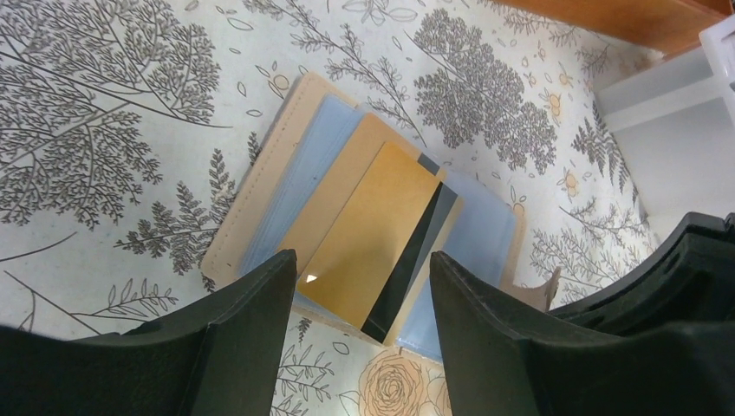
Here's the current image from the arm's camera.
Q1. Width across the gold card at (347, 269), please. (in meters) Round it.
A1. 0.04 meters.

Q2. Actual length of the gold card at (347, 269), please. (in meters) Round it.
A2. 0.08 meters.

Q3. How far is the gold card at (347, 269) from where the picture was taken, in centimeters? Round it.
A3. 17 centimeters.

